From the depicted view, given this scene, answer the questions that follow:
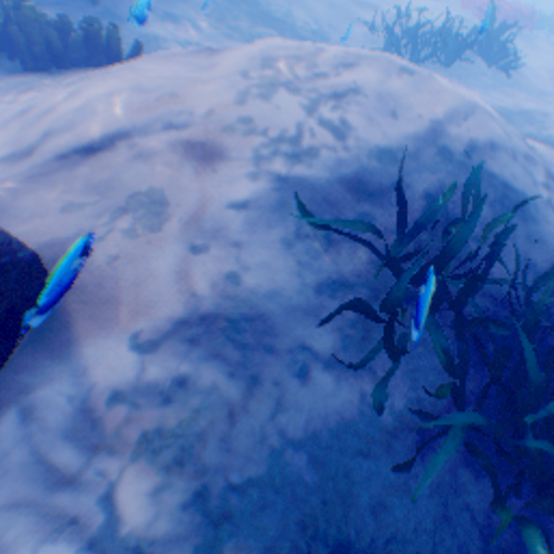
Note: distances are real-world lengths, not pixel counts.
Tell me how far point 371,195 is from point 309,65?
165cm

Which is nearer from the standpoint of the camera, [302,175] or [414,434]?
[414,434]

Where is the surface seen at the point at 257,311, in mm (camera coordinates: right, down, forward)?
(-87, 229, 4641)

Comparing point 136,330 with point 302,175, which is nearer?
point 136,330

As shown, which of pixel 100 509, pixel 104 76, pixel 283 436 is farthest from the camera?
pixel 104 76

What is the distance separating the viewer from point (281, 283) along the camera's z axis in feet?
15.8

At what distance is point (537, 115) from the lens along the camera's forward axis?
12599 mm

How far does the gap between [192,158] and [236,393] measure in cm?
195

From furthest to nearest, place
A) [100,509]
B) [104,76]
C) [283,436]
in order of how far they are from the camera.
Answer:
[104,76], [283,436], [100,509]

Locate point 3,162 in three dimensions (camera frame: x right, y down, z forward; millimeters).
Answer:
(-2018, -875, 5879)

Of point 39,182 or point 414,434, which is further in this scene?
point 39,182

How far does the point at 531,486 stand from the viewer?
4.61 m

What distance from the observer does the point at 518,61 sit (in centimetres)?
1519

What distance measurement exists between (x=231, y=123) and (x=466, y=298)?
7.66ft

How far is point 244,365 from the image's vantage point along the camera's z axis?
442 cm

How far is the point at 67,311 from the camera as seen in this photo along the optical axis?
178 inches

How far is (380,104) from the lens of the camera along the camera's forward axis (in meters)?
5.97

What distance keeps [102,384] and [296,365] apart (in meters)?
1.14

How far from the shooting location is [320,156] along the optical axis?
5.49 m

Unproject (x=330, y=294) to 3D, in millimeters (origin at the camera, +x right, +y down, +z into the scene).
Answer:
(411, 123, 4872)

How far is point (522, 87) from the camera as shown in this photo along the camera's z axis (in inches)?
613

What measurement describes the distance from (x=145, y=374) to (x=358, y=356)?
1.36 metres

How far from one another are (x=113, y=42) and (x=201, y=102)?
3341mm
